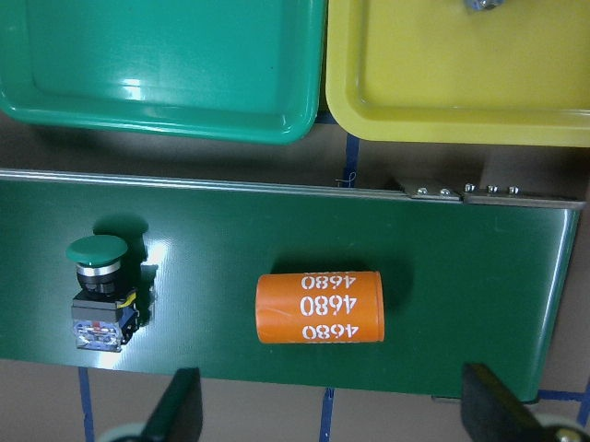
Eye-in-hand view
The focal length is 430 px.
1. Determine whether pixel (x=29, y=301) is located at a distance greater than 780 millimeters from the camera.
No.
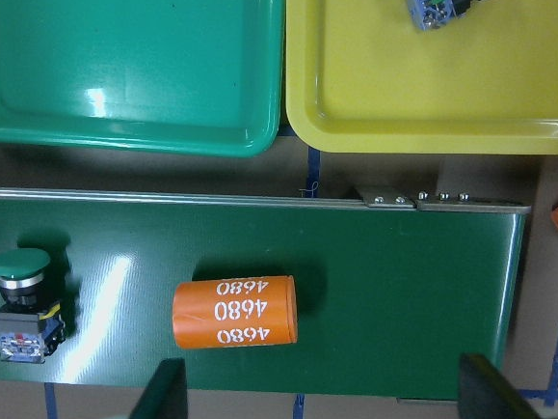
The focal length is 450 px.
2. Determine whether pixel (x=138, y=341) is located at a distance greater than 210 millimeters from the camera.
Yes.
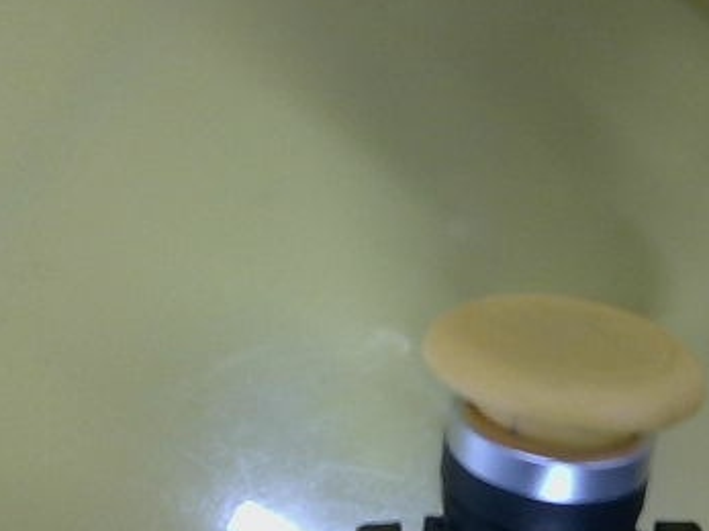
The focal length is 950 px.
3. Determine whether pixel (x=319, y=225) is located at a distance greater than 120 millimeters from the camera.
Yes.
